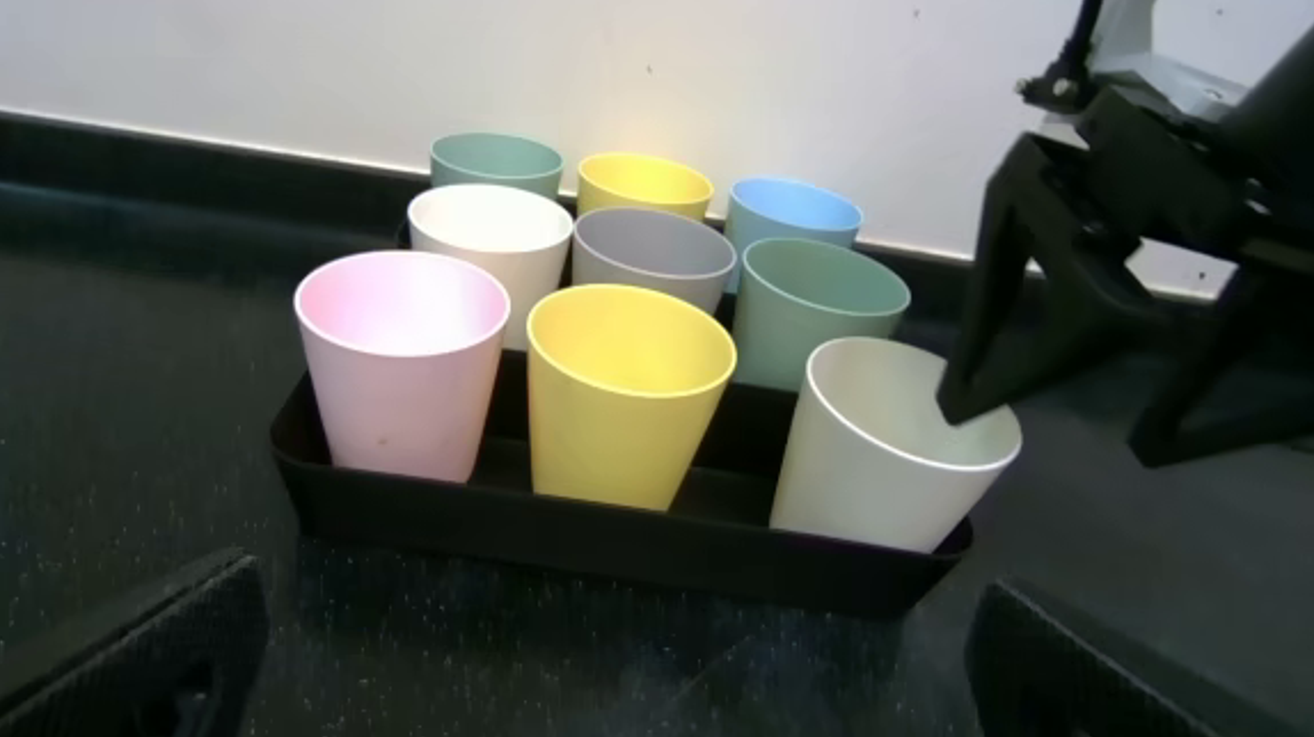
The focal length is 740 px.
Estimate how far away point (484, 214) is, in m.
0.36
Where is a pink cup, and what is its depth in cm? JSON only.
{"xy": [399, 310], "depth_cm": 29.9}
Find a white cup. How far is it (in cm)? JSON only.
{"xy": [887, 474], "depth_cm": 24.4}
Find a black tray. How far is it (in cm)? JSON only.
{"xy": [703, 548], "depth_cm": 26.9}
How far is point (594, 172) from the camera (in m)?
0.43
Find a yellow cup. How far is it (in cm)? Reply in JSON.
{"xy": [632, 355], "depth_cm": 30.0}
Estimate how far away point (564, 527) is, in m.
0.27
